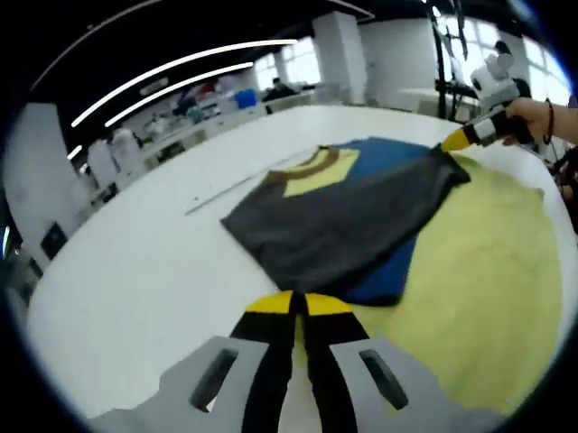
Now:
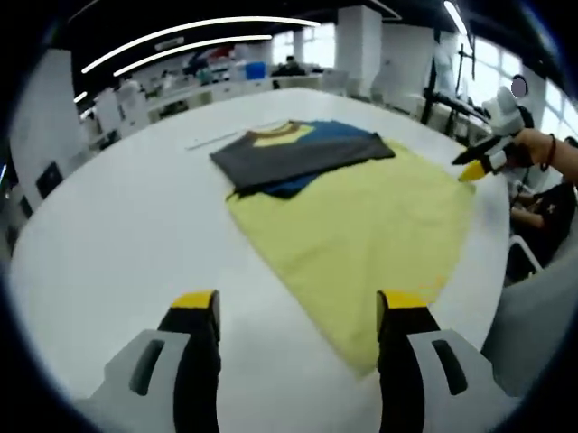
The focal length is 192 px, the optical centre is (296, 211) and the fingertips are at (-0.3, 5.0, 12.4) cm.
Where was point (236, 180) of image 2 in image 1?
[279, 278]
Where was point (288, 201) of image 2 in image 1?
[395, 309]
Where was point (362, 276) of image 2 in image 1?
out of view
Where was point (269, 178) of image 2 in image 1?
[342, 268]
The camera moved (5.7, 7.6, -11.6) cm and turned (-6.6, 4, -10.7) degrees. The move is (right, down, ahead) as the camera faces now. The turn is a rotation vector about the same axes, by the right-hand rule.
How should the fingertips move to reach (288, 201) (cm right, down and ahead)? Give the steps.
In image 1: (395, 309)
Lens distortion: too large to triangulate
Depth by eye ~ 22.5 cm
Right of the camera = (x - centre x) * depth / focal length = (288 - 296) * 22.5 / 192 = -0.9 cm
Down from the camera = (y - centre y) * depth / focal length = (201 - 211) * 22.5 / 192 = -1.2 cm
Offset = (right, down, depth) - fingertips = (-0.9, -1.2, 22.5) - (-0.3, 5.0, 12.4) = (-0.6, -6.2, 10.1) cm
Between the fingers? no
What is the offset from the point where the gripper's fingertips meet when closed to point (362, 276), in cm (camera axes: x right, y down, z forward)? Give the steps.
In image 1: out of view, so can't triangulate
Depth by eye ~ 15.4 cm
Right of the camera ~ 5.8 cm
Down from the camera ~ 5.6 cm
Offset = (right, down, depth) - fingertips = (5.8, 5.6, 15.4) - (-0.3, 5.0, 12.4) = (6.1, 0.6, 3.0) cm
Between the fingers? no
